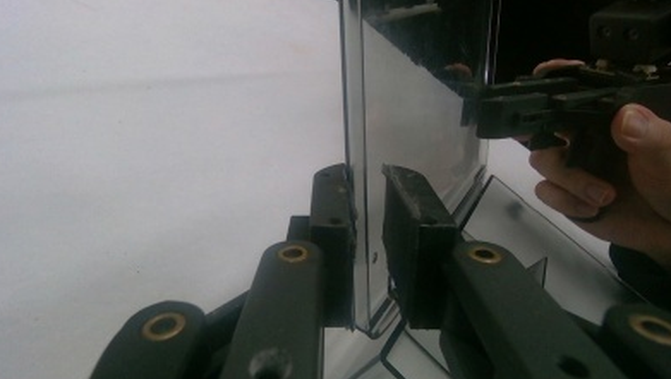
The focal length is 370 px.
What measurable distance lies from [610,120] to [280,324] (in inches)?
9.17

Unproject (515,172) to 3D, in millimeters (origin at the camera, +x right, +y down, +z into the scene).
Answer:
(199, -19, 416)

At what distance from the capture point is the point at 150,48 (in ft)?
0.78

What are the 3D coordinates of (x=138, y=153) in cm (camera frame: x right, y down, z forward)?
(-9.2, -1.7, 17.0)

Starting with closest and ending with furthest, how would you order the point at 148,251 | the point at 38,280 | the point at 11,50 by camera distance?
the point at 38,280
the point at 148,251
the point at 11,50

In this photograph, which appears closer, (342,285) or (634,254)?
(342,285)

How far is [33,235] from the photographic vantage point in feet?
0.40

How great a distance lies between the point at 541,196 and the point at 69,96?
308 mm

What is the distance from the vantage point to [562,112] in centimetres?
21.6

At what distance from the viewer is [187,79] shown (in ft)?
0.77

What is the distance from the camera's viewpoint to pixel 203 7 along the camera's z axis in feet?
1.06

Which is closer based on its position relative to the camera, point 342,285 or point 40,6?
point 342,285

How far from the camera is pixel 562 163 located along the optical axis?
257 millimetres

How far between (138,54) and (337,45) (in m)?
0.25

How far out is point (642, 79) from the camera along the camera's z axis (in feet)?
0.72

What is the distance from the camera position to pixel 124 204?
0.485 feet

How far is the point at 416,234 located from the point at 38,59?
20.9cm
